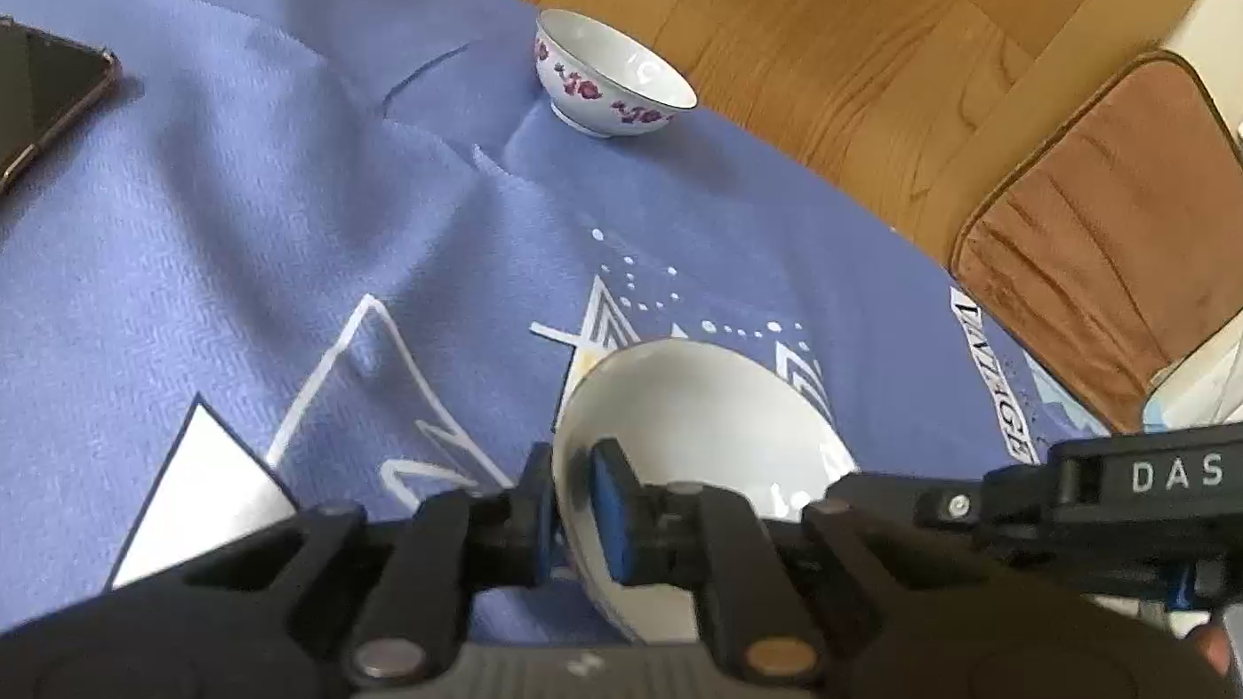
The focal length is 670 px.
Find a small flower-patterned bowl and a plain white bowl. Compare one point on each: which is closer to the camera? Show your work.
Small flower-patterned bowl: pixel (605, 85), depth ≈ 28.7 cm
Plain white bowl: pixel (689, 410), depth ≈ 18.2 cm
Compare the depths: 18.2 < 28.7
Answer: plain white bowl
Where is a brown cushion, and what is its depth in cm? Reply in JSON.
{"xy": [1113, 253], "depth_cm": 48.5}
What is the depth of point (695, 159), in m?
0.361
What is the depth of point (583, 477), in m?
0.148
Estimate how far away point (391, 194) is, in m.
0.219
